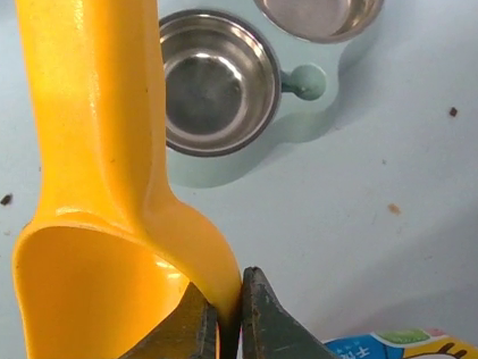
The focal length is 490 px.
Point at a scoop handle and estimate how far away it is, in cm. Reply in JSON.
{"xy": [85, 0], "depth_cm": 8.1}
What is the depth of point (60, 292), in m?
0.13
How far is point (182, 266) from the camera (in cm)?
10.7
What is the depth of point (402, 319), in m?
0.47
